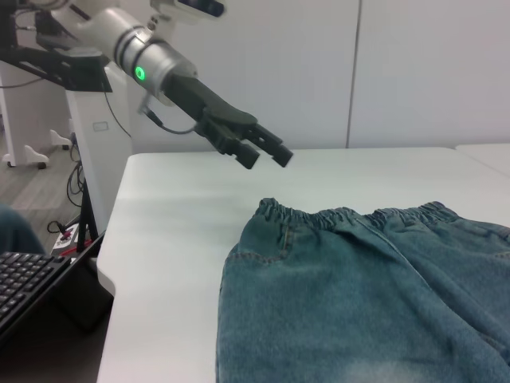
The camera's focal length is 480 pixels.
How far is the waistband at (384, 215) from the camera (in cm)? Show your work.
Physical span ≈ 23.2 cm
Endpoints: (255, 213), (459, 217)
Span in the image = √((459 - 255)² + (217 - 213)²) = 204 px
Depth = focal length · physical span / span in the image = 480 · 23.2 / 204 = 54.6 cm
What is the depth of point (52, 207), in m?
2.201
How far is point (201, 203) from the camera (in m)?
0.631
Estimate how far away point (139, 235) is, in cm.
54.4
